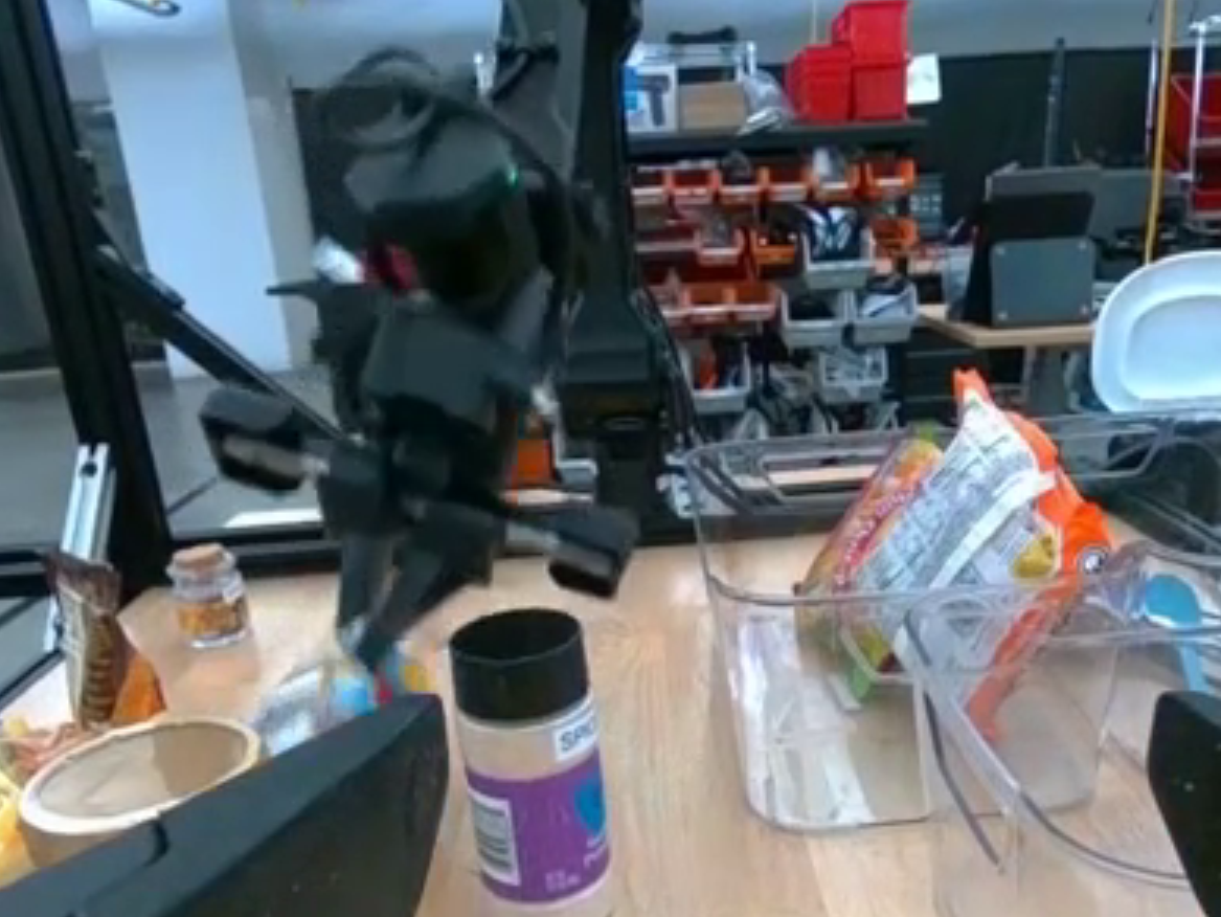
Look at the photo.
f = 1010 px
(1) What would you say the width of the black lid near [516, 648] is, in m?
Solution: 0.043 meters
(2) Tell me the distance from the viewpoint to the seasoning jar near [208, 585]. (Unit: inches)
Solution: 24.7 inches
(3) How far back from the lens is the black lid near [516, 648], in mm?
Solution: 337 millimeters
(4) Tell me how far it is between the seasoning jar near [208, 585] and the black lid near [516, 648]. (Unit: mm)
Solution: 382 millimeters
